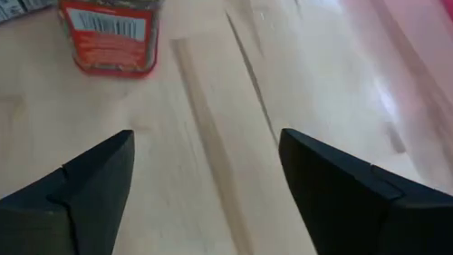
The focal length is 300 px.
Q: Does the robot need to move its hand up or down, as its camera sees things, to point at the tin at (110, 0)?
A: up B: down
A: A
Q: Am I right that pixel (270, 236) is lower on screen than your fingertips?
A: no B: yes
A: B
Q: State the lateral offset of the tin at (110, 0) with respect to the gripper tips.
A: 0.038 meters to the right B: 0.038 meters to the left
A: B
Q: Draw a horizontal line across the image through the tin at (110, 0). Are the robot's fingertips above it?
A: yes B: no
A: B
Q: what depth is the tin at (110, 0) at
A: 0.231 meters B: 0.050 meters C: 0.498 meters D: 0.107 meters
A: D
